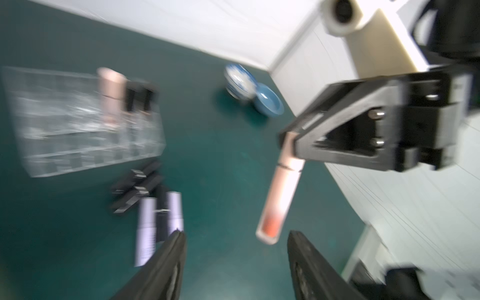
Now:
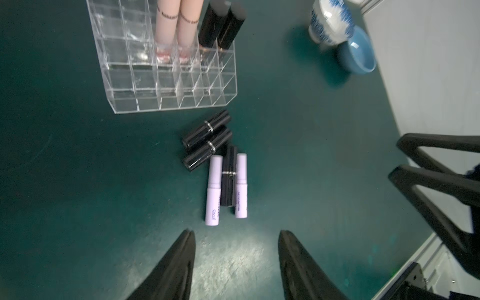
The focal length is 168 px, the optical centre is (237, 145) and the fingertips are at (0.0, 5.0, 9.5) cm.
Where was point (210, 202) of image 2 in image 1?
[139, 242]
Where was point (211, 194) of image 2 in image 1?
[141, 234]
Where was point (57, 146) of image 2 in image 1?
out of view
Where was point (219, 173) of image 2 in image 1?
[150, 212]
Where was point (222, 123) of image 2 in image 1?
[153, 170]
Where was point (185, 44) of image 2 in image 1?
[113, 113]
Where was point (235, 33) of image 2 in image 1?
[155, 101]
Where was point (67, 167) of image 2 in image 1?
out of view
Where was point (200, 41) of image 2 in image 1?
[127, 110]
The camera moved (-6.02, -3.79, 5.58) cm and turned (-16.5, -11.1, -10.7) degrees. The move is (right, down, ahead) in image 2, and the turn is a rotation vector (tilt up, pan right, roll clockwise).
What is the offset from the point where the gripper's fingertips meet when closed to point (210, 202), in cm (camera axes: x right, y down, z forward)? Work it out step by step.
Match in image 1: (139, 242)
Lens distortion: small
Corrected for the turn = (139, 242) rotated by (16.5, 11.1, 10.7) degrees = (176, 167)
Disparity in y = 167 - 202 = -35 px
Pixels from centre = 167 - 145 = 22 px
Depth = (focal length * move down - pixels from centre * move ahead) / disparity = (168 * (-3.79) - 22 * 5.58) / (-35) = (-636.72 - 122.76) / (-35) = -759.48 / (-35) = 21.7 cm
Right of the camera ~ -3.5 cm
Down from the camera ~ 7.0 cm
From the fingertips = (right, down, depth) - fingertips = (-3.5, 7.0, 21.7) - (0.0, 5.0, 9.5) = (-3.5, 2.0, 12.2) cm
Would the fingertips close on that exact spot? no
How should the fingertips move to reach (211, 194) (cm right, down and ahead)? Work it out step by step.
Match in image 1: (141, 234)
Lens distortion: small
Corrected for the turn = (141, 234) rotated by (16.5, 11.1, 10.7) degrees = (178, 161)
Disparity in x = 178 - 211 = -33 px
Pixels from centre = 178 - 237 = -59 px
Depth = (focal length * move right - pixels from centre * move ahead) / disparity = (168 * (-6.02) - (-59) * 5.58) / (-33) = (-1011.36 - (-329.22)) / (-33) = -682.14 / (-33) = 20.7 cm
Right of the camera ~ -3.1 cm
Down from the camera ~ 5.7 cm
From the fingertips = (right, down, depth) - fingertips = (-3.1, 5.7, 20.7) - (0.0, 5.0, 9.5) = (-3.1, 0.7, 11.2) cm
Would the fingertips close on that exact spot? no
